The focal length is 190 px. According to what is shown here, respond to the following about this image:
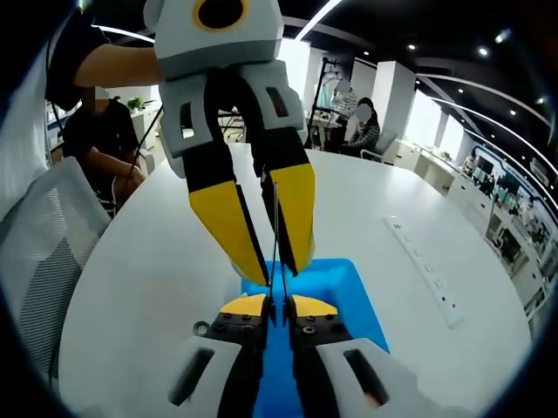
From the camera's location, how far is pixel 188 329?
0.148 metres

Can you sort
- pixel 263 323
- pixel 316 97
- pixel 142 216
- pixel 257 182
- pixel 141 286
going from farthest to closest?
pixel 316 97
pixel 257 182
pixel 142 216
pixel 141 286
pixel 263 323

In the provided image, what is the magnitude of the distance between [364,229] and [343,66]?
174.0 centimetres

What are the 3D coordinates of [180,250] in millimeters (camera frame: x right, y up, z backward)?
(-142, -53, -231)

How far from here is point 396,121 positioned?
10.289 feet

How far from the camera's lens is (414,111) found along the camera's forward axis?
10.492 feet

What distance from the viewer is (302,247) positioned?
0.083 metres

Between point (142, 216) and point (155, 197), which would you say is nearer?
point (142, 216)

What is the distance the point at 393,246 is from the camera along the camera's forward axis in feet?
0.999

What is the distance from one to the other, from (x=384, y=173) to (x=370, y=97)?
412.5 centimetres

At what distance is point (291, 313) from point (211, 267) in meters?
0.166

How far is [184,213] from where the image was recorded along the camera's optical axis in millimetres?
295

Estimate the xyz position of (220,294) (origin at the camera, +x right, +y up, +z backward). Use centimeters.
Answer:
(-7.0, -9.5, -19.2)

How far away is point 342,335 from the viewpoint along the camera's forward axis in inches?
2.44

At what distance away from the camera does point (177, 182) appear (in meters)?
0.378

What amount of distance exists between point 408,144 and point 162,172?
3.495 metres

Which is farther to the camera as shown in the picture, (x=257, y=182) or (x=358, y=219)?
(x=257, y=182)
